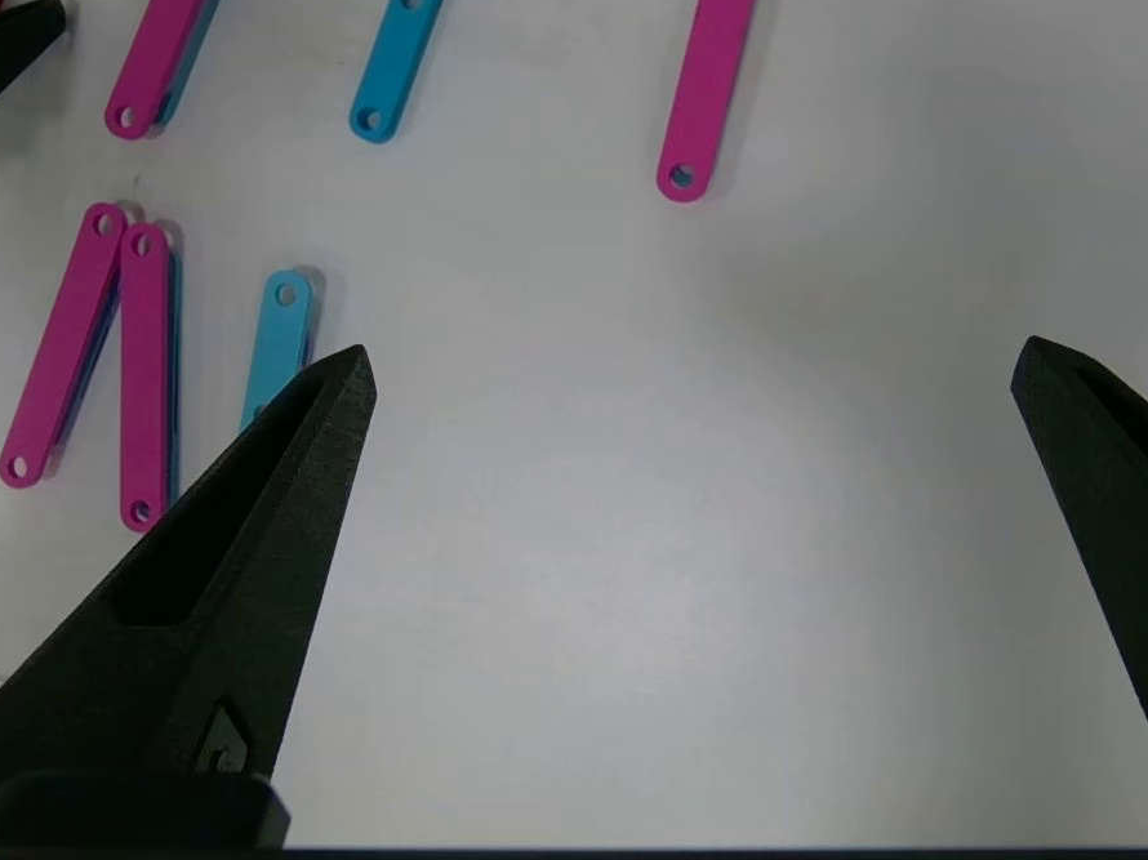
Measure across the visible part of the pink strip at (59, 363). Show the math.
True span ≈ 12.9 cm
Edges: (16, 488), (115, 206)
Apparent span = √((115 − 16)² + (488 − 206)²) = 299 px
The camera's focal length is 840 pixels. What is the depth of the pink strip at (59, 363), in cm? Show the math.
Depth = focal length × true span ÷ apparent span = 840 × 12.9 ÷ 299 = 36.2 cm
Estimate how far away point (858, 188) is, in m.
0.311
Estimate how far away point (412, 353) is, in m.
0.339
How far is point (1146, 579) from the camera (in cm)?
9.4
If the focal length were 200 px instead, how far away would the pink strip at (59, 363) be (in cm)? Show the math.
Depth = focal length × true span ÷ apparent span = 200 × 12.9 ÷ 299 = 8.6 cm
